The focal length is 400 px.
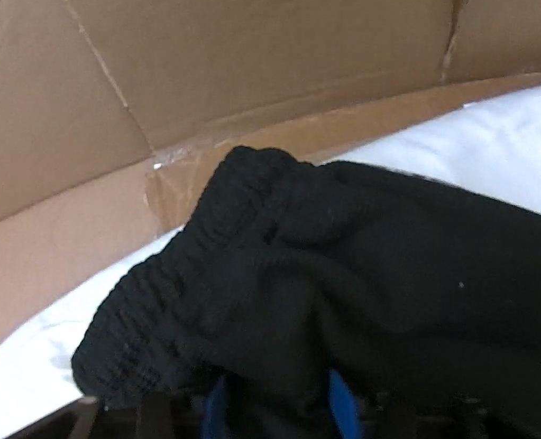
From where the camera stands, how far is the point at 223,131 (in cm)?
25.0

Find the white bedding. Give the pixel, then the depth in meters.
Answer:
(480, 141), 0.214 meters

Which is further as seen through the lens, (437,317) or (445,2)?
(445,2)

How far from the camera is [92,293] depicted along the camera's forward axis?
0.20 metres

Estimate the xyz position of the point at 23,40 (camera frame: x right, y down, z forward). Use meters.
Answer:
(-0.121, -0.095, 0.153)

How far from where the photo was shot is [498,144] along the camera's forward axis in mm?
213

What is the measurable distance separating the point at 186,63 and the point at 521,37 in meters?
0.23

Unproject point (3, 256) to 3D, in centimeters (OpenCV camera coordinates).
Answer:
(-20.0, 2.0, 24.5)

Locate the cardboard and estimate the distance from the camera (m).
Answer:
(228, 41), 0.193 m

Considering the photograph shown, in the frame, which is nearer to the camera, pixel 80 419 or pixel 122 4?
pixel 80 419

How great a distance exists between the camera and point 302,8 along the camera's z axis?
18.4 cm

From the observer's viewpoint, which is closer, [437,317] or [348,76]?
[437,317]

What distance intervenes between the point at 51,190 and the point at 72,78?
10.3 centimetres

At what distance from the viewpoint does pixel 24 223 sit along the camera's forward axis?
0.839 ft

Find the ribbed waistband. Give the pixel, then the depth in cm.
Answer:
[153,310], 13.9 cm

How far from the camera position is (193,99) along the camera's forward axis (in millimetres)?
221

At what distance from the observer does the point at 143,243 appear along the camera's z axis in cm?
22.7

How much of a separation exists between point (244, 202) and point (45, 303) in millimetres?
161

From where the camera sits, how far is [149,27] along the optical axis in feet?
0.57

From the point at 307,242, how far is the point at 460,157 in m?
0.12
